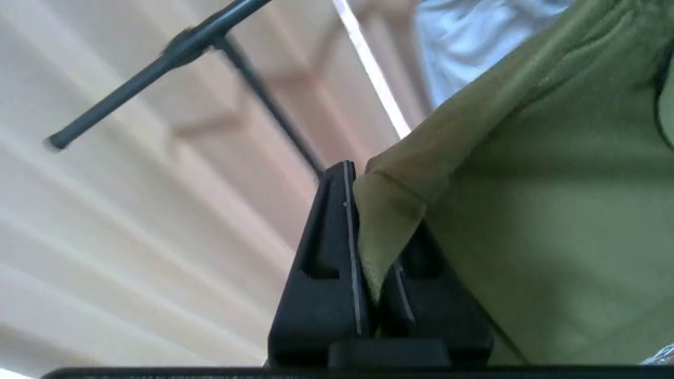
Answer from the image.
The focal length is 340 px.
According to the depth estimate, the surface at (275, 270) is 104.6 cm from the camera.
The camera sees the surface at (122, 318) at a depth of 107.3 cm.
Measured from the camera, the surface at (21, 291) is 90.5 cm away.
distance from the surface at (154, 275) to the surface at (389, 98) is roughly 79.8 cm
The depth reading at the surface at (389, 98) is 69.2 cm.
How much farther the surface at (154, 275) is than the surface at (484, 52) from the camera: 42.6 cm.
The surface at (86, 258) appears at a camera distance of 89.2 cm.
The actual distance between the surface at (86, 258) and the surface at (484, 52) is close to 102.5 cm.
